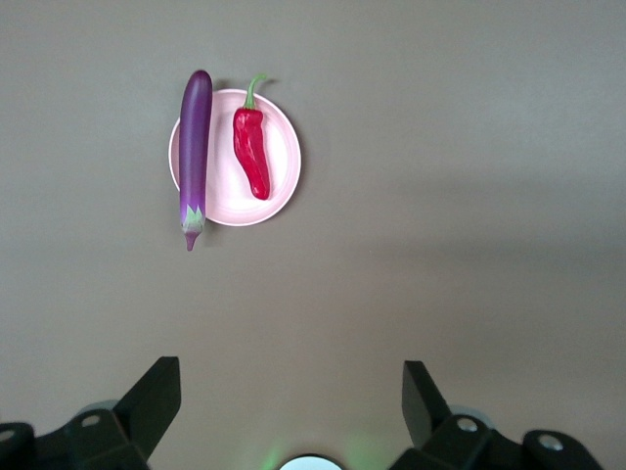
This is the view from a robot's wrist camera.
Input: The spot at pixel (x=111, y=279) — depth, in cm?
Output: 64.2 cm or so.
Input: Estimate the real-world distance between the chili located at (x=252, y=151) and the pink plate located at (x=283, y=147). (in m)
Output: roughly 0.049 m
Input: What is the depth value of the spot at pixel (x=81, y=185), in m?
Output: 0.604 m.
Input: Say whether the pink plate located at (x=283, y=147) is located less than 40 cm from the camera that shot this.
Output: no
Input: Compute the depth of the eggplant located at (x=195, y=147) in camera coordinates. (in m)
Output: Its depth is about 0.519 m.
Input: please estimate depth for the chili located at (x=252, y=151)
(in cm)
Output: It's roughly 54.2 cm from the lens.
